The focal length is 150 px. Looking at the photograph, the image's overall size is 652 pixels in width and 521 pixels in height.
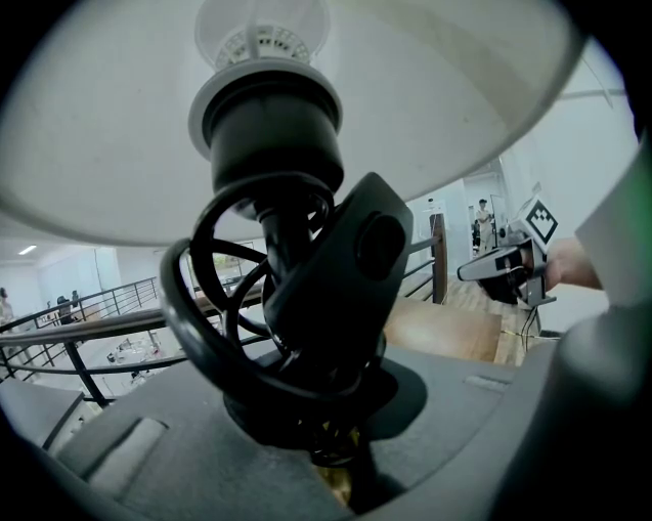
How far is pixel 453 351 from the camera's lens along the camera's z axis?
1.284ft

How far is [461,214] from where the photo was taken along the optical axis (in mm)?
2588

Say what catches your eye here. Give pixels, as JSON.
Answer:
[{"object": "black socket", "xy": [270, 121]}, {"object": "black cord", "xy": [203, 335]}]

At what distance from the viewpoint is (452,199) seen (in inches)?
103.84

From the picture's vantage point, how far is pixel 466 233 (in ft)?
8.502

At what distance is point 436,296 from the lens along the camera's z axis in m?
1.588

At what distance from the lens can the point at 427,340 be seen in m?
0.491

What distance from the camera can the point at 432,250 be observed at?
150.8cm
